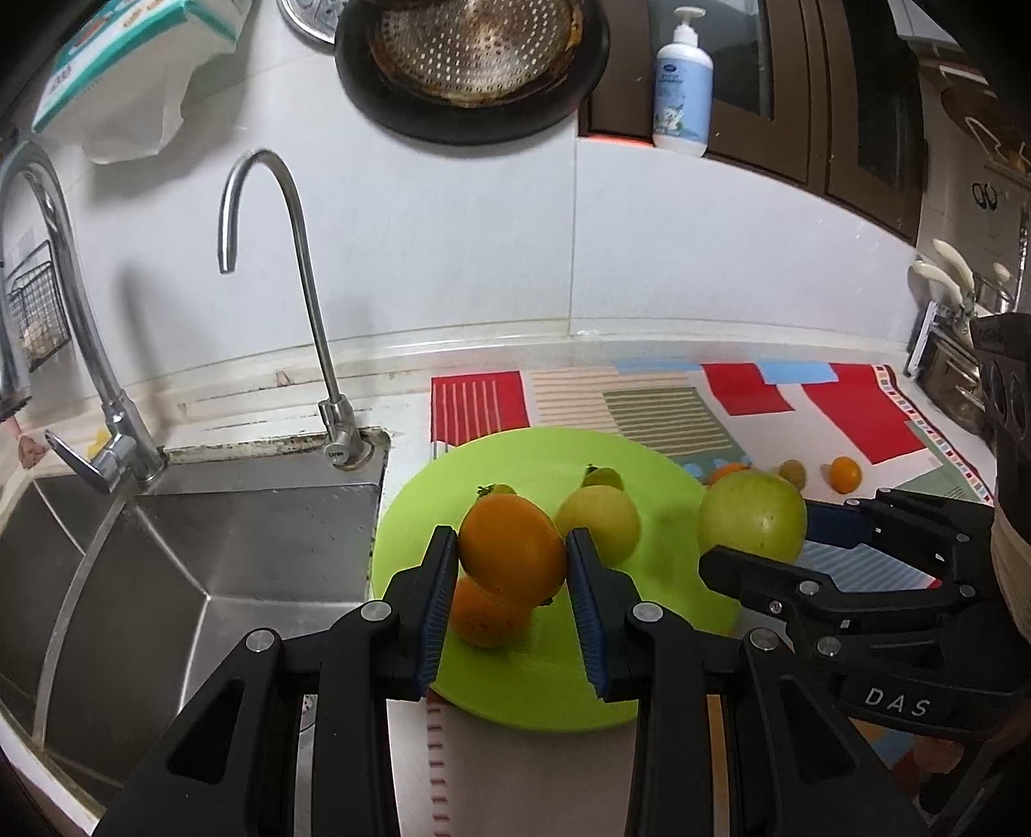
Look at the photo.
Check whether the width of the orange at (510, 545) is under 0.06 m. Answer: yes
Could you estimate how far the lime-green plate is from the camera? No need to be exact. Answer: Close to 0.16 m.
How far away from the viewer does the pale yellow fruit at (603, 510) sit? No need to be exact. Answer: Roughly 0.21 m.
